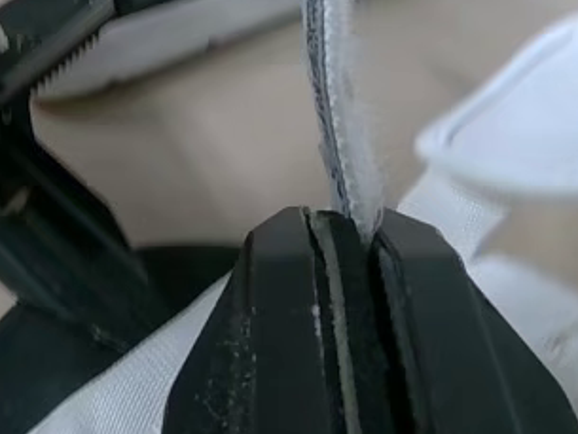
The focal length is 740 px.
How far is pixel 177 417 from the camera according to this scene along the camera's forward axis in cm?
6.5

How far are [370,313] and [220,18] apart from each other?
0.777 ft

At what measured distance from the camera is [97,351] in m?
0.17

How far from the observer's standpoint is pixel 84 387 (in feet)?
0.48

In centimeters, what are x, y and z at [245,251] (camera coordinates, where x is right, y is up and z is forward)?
(-0.5, -0.3, 7.8)

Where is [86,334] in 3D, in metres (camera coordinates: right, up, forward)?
(-0.045, -0.026, 0.167)

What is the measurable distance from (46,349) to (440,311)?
12.5cm

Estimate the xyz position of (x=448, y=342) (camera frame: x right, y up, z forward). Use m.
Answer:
(0.014, -0.011, 0.066)

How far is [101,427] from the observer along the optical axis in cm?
13.9

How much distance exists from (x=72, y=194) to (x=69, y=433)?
65 millimetres

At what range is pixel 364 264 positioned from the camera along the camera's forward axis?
0.253 feet

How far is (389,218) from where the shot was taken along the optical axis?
3.29 inches

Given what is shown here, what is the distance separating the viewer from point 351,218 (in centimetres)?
8.4

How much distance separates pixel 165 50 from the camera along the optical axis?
0.930 ft

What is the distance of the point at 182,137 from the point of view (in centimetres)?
26.4
